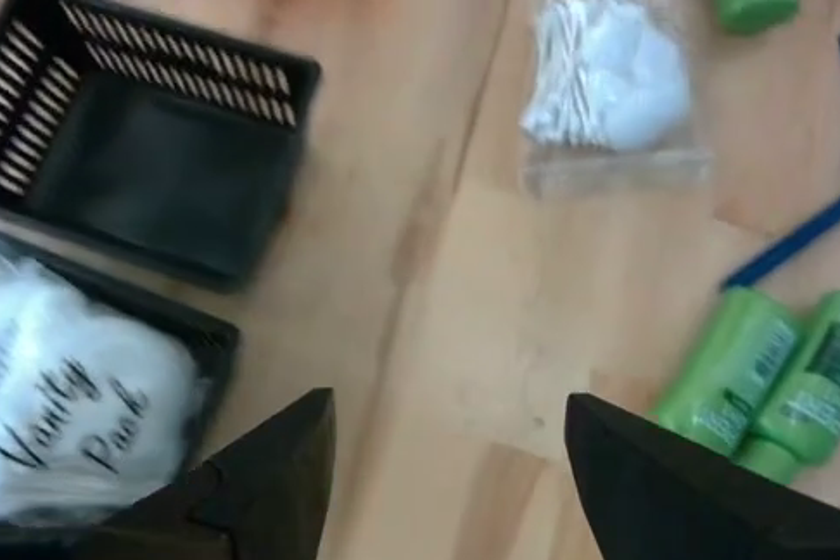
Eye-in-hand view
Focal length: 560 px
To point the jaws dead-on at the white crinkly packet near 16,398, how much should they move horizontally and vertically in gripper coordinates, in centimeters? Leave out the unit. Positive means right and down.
[-15.1, 4.2]
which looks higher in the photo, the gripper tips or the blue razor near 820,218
the blue razor near 820,218
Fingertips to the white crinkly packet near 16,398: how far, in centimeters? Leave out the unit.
17.8
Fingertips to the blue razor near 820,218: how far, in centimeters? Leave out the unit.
26.9
